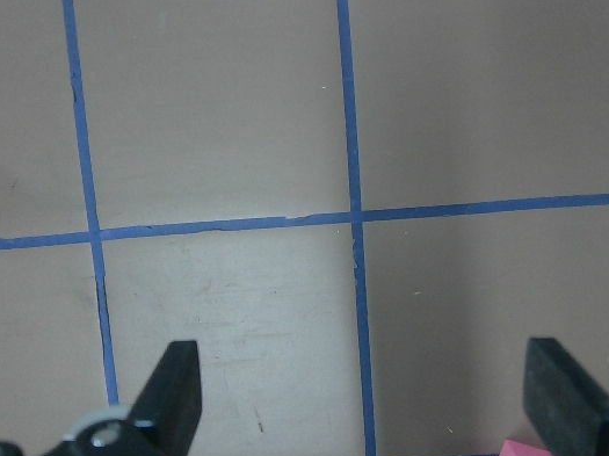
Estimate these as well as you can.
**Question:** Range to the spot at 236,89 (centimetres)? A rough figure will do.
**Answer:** ~48 cm

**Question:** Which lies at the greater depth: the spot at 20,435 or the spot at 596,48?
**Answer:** the spot at 20,435

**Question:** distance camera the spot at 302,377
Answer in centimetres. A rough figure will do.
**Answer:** ~51 cm

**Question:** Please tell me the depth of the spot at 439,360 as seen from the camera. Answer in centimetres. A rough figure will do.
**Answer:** ~50 cm

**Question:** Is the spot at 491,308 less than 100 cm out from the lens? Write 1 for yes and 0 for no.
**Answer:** 1

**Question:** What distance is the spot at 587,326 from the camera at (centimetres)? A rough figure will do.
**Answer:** ~49 cm

